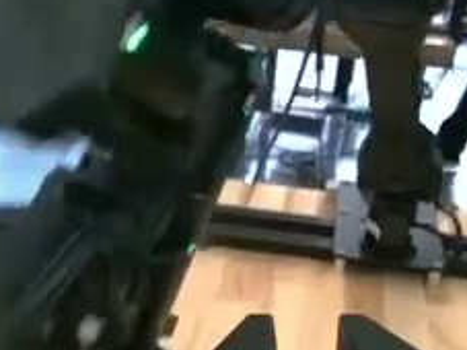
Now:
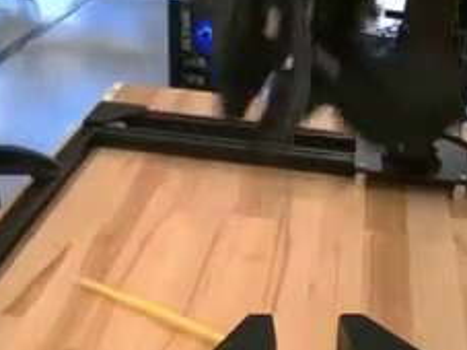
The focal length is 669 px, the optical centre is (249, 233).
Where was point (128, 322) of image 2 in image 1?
out of view
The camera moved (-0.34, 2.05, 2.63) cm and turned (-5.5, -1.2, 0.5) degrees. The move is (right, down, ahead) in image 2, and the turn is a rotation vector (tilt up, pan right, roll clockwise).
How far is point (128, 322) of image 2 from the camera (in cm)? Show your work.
Same point in image 1: out of view, so can't triangulate
Depth by eye ~ 53.3 cm
